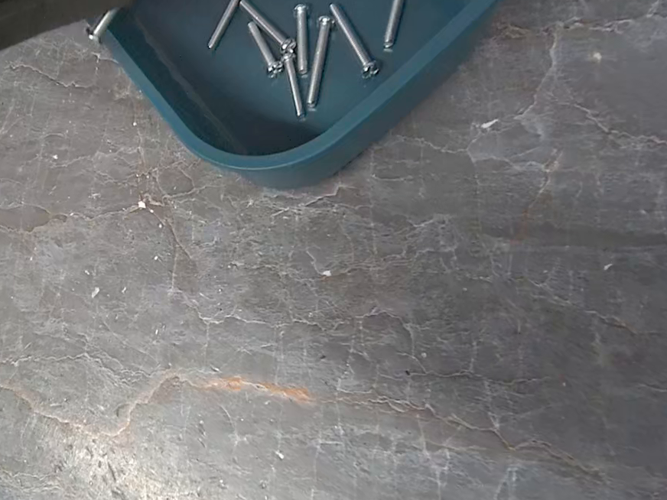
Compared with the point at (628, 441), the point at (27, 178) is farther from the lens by 51 mm.
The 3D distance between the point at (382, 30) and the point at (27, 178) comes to 223 mm.
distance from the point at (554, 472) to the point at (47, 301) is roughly 262 mm
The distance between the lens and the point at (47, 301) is 275 mm.
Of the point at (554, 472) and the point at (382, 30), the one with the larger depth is the point at (382, 30).
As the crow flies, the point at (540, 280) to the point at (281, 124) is 137 mm.
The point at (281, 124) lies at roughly 278 mm from the camera.
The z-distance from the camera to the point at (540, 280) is 257 mm.
